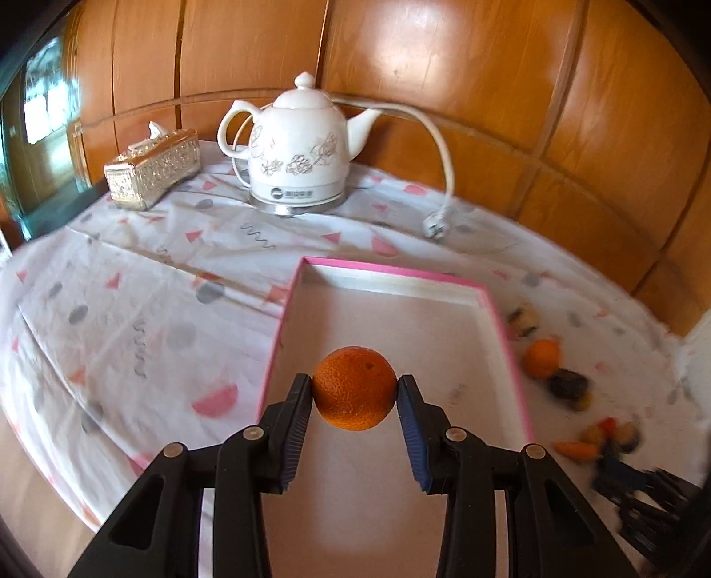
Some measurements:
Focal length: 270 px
the silver tissue box @ (141,173)-the orange @ (354,380) closer to camera: orange
